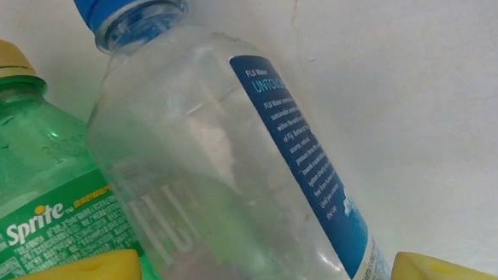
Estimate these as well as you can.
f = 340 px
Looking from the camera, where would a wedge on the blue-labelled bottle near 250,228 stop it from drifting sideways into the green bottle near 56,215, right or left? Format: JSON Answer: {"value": "left"}
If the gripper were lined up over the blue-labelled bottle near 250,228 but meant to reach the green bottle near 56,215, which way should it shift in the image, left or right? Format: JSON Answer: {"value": "left"}
